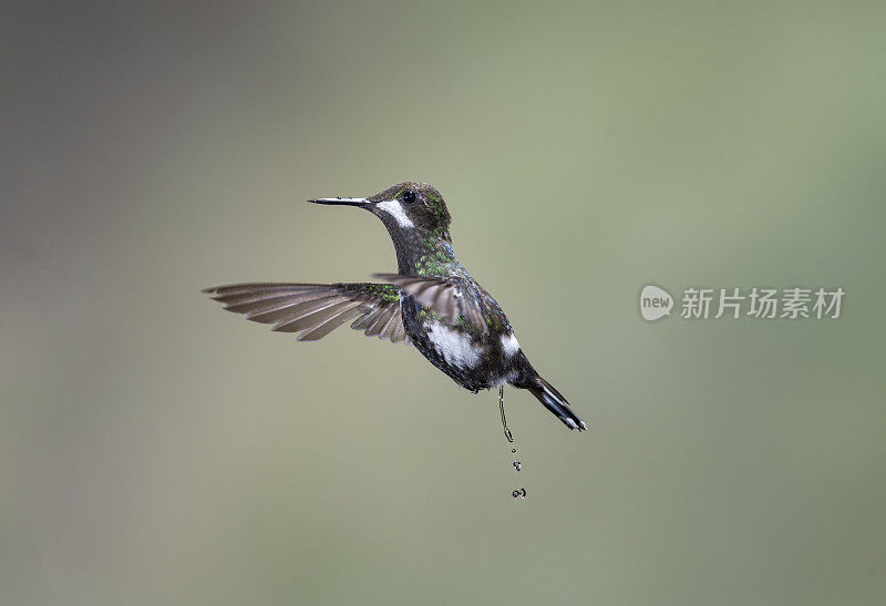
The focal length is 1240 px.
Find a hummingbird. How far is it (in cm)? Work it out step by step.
Location: (410, 301)
Edge pixels: (207, 288), (586, 428)
Apparent size = √((586 − 207)² + (428 − 288)²) = 404 px
True size ≈ 7.8 cm
Distance from the camera = focal length × true size / apparent size = 1240 × 7.8 / 404 = 23.9 cm
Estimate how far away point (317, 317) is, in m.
0.251
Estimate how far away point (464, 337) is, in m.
0.235
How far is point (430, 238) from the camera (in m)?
0.241
